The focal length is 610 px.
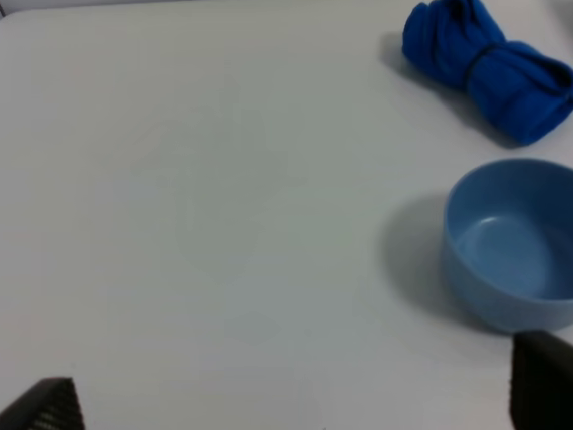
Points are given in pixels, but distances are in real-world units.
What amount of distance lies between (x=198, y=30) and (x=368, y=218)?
0.947 feet

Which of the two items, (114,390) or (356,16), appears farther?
(356,16)

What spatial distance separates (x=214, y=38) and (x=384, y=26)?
17.0cm

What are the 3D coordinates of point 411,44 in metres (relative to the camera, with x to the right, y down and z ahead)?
(0.109, -0.148, 0.533)

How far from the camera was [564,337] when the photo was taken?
15.25 inches

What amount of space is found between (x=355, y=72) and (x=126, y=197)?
0.789ft

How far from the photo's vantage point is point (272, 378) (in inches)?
14.62

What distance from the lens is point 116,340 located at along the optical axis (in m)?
0.390

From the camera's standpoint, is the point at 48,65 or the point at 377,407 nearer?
the point at 377,407

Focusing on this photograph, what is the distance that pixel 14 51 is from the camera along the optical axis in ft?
1.951

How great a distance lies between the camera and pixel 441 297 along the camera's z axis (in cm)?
40.7

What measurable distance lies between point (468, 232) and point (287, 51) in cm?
26.2

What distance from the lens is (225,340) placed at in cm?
38.8

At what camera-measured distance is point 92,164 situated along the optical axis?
49.3 centimetres

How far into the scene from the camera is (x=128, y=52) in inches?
23.27

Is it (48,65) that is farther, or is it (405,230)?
(48,65)

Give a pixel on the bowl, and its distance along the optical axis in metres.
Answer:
(524, 244), 0.427 metres

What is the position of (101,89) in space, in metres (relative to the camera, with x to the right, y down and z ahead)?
(-0.167, -0.113, 0.554)
